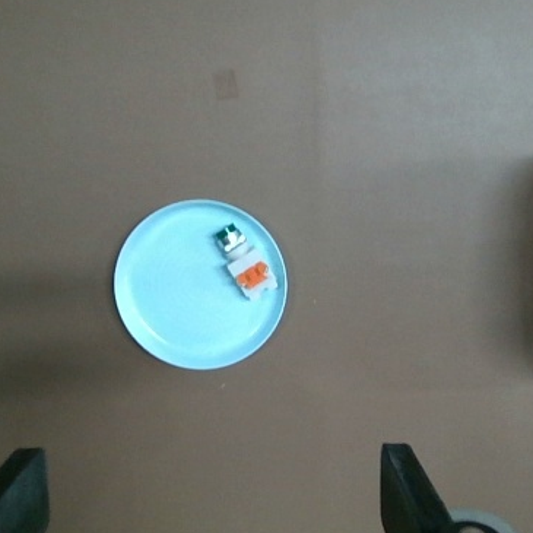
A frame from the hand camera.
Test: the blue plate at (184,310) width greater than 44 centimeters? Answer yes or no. No
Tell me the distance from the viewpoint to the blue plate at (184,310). 62.0 centimeters
